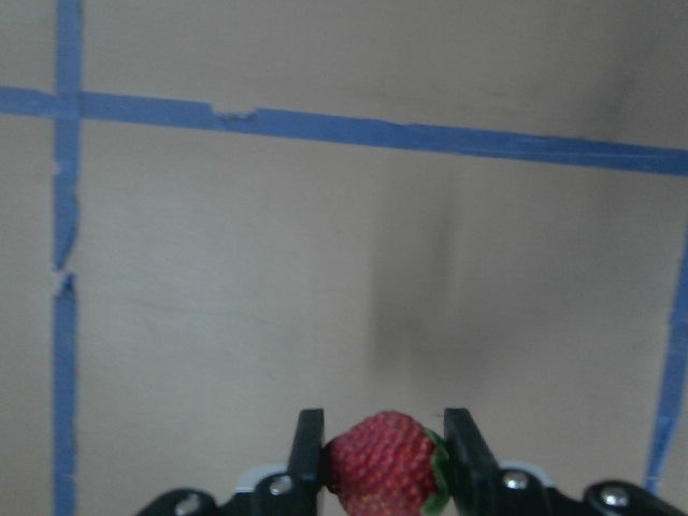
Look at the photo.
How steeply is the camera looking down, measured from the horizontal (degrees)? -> 83 deg.
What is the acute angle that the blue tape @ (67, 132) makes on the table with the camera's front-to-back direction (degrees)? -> 0 deg.
